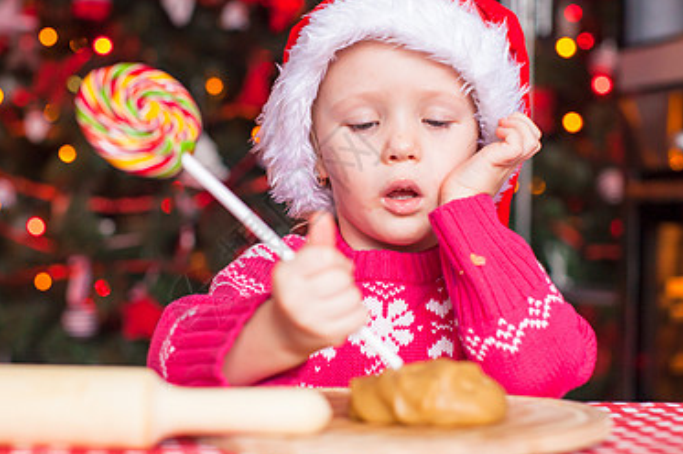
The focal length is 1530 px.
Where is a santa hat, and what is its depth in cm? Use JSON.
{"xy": [405, 24], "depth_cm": 121.9}
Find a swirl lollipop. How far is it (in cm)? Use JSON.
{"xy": [163, 143], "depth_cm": 99.1}
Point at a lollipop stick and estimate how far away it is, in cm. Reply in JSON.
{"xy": [270, 238], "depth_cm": 96.6}
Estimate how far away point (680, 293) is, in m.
2.050
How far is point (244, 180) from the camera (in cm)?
244.7
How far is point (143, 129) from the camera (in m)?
0.993
